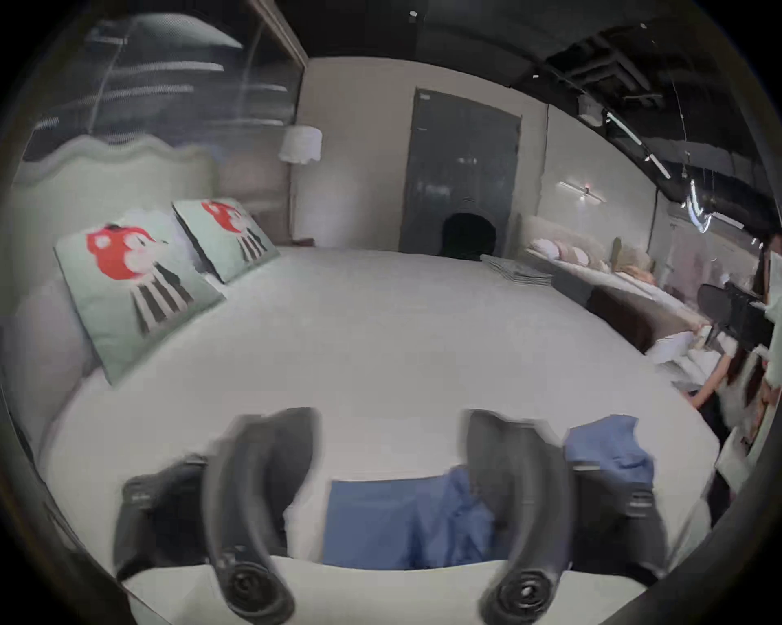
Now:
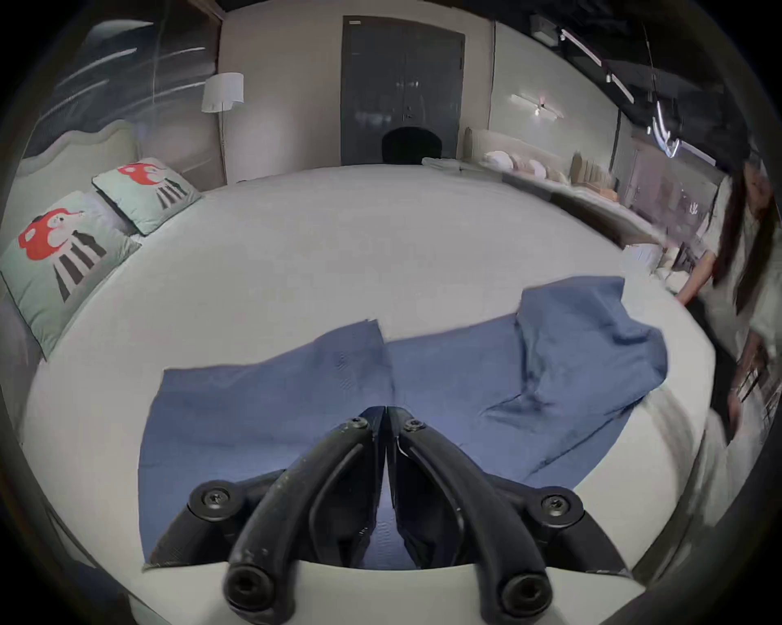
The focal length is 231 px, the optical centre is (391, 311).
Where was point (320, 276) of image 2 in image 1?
[432, 410]
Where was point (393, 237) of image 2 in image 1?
[477, 373]
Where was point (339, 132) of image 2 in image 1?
[401, 205]
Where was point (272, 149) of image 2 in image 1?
[338, 209]
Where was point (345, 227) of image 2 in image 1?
[439, 355]
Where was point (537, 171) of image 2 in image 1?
[580, 258]
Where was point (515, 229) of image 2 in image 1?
[562, 360]
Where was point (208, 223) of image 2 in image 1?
[300, 303]
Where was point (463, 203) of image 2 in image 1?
[522, 327]
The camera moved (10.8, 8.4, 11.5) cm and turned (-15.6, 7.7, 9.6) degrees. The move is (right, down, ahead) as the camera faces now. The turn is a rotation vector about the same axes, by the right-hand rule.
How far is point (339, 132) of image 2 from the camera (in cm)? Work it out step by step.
Same point in image 1: (401, 205)
Lens distortion: too large to triangulate
Depth by eye ≈ 200.7 cm
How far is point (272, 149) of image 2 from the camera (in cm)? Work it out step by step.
Same point in image 1: (338, 209)
Lens distortion: too large to triangulate
Depth by eye ≈ 188.3 cm
